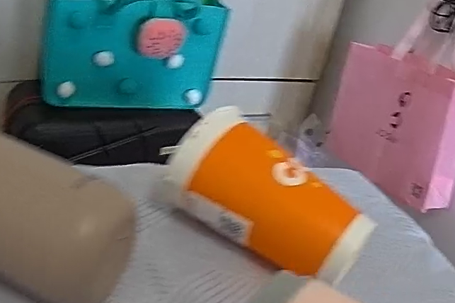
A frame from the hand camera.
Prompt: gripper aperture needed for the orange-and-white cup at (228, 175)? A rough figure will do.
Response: About 69 mm

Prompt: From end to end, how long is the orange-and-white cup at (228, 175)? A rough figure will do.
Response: About 139 mm

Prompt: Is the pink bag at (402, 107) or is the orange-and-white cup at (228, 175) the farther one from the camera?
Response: The pink bag

